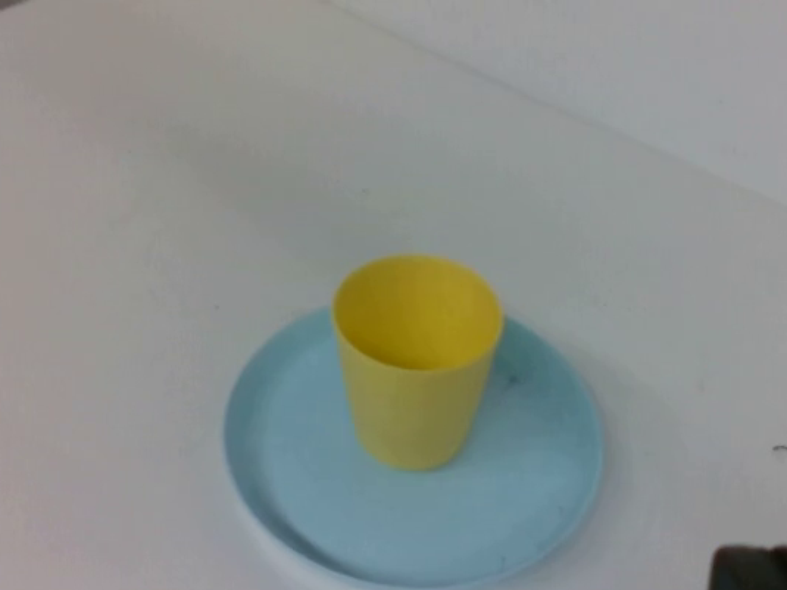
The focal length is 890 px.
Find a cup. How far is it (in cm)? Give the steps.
Location: (417, 317)
Edge pixels: (373, 455), (436, 256)
Apparent span = √((436 - 373)² + (455 - 256)²) = 209 px
Actual span ≈ 9.9 cm
Depth = focal length · actual span / apparent span = 890 · 9.9 / 209 = 42.2 cm
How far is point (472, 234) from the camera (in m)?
0.56
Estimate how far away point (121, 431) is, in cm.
44.3
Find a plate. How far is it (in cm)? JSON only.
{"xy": [462, 525], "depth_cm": 40.7}
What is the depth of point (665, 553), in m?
0.41
